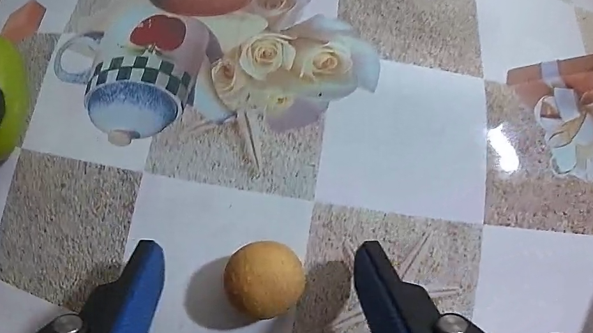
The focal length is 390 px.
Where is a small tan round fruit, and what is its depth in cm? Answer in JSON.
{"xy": [263, 279], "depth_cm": 11.0}
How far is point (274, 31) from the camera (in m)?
0.158
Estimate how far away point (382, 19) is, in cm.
15.6
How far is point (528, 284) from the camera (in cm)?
11.6
